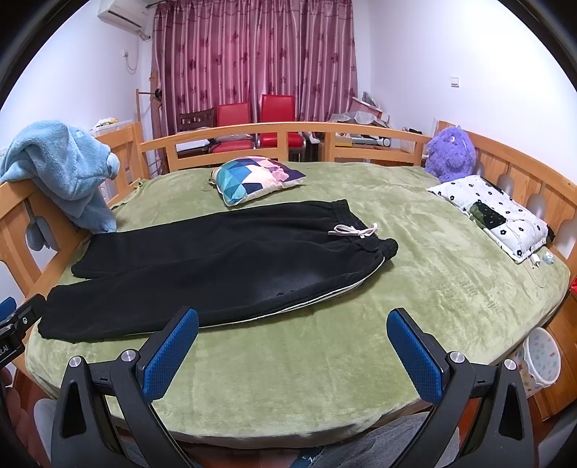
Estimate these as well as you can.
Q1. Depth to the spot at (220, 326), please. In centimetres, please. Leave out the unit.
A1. 38.0

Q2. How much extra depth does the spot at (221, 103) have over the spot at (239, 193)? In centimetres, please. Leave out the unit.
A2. 120.6

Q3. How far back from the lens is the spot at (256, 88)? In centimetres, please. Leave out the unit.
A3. 195.3

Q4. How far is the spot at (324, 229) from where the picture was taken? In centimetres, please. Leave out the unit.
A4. 62.8

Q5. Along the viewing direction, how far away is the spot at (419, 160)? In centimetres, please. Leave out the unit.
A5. 129.5

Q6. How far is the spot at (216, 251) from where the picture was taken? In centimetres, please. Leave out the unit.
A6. 57.2

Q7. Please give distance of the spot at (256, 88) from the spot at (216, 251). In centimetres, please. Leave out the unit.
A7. 221.7

